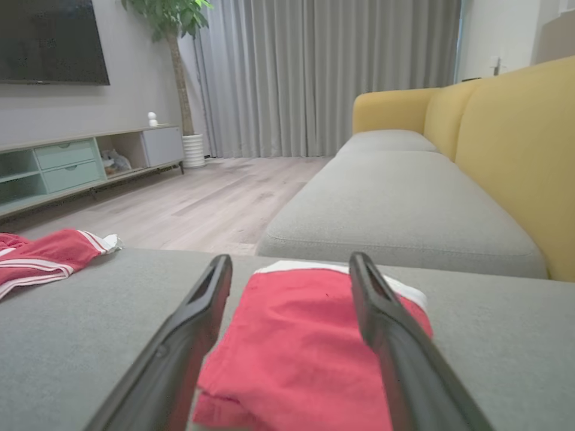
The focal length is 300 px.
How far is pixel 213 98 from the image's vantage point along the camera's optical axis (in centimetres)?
389.5

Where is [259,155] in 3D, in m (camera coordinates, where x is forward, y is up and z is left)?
(3.948, 0.782, 0.366)

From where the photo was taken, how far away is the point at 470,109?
4.105 feet

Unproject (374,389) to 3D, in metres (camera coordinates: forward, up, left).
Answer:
(0.176, -0.110, -0.054)

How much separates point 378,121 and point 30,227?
2721 millimetres

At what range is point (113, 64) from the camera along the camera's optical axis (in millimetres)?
2673

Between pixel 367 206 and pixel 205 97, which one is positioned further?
pixel 205 97

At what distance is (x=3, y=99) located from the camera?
1862 mm

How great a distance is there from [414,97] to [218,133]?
2475 millimetres

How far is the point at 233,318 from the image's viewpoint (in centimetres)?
26.8

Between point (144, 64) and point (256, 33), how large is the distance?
1327 mm

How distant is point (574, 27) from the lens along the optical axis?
1.078 meters

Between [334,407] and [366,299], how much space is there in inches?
4.92

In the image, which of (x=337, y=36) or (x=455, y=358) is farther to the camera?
(x=337, y=36)

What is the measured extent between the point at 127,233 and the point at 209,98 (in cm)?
279.1

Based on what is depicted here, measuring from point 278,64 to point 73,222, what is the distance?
2.776 meters

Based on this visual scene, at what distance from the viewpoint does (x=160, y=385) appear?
0.193 feet

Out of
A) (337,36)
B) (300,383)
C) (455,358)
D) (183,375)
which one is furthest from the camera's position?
(337,36)

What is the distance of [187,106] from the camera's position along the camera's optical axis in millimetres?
3325

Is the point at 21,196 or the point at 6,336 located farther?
the point at 21,196

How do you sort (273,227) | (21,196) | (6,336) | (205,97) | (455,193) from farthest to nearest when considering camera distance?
(205,97), (21,196), (455,193), (273,227), (6,336)

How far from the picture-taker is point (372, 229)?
59.6 cm

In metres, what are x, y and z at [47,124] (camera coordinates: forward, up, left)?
(2.137, 0.658, 1.736)
